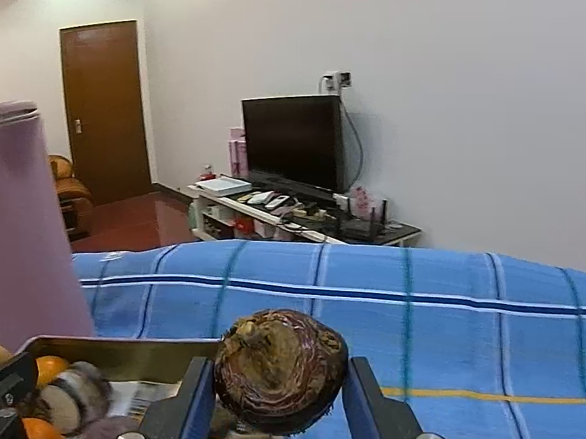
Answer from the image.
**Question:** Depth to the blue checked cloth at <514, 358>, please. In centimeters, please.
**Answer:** 26.7 cm

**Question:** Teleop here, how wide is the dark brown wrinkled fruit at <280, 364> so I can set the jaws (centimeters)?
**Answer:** 3.7 cm

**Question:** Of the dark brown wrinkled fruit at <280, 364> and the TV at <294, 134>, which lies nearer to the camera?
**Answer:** The dark brown wrinkled fruit

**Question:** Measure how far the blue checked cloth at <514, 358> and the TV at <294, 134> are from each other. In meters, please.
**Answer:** 1.763 m

